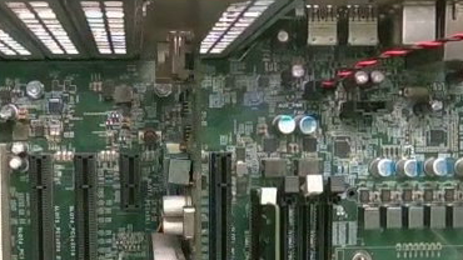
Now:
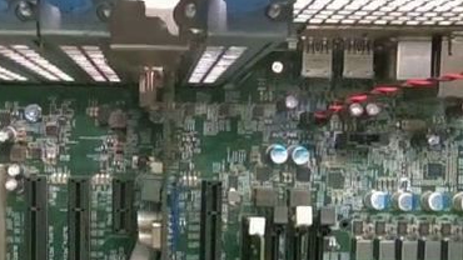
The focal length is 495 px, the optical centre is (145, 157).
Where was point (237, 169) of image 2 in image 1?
[244, 141]
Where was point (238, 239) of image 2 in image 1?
[247, 211]
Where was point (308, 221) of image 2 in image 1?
[319, 190]
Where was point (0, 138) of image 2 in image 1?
[3, 115]
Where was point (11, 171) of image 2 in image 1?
[15, 149]
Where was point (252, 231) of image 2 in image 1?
[263, 202]
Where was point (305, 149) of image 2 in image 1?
[313, 118]
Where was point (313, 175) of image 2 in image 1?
[319, 145]
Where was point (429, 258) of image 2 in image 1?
[435, 223]
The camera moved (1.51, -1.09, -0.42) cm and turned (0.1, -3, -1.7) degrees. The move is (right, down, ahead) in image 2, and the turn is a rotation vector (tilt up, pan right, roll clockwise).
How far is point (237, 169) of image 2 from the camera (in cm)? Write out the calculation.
Same point in image 1: (244, 141)
Lens distortion: small
With the camera's turn undone = (244, 141) rotated by (-0.1, 3, 1.7) degrees = (272, 145)
Shift in x = 272 - 237 = 35 px
Pixels from centre = 272 - 145 = 127 px
Depth = (focal length · move right - pixels from centre · move ahead) / shift = (495 · 1.51 - 127 · (-0.42)) / 35 = (747.45 - (-53.34)) / 35 = 800.79 / 35 = 22.9 cm
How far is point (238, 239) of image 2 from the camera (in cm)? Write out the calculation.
Same point in image 1: (247, 211)
Lens distortion: small
With the camera's turn undone = (247, 211) rotated by (-0.1, 3, 1.7) degrees = (273, 216)
Shift in x = 273 - 238 = 35 px
Pixels from centre = 273 - 145 = 128 px
Depth = (focal length · move right - pixels from centre · move ahead) / shift = (495 · 1.51 - 128 · (-0.42)) / 35 = (747.45 - (-53.76)) / 35 = 801.21 / 35 = 22.9 cm
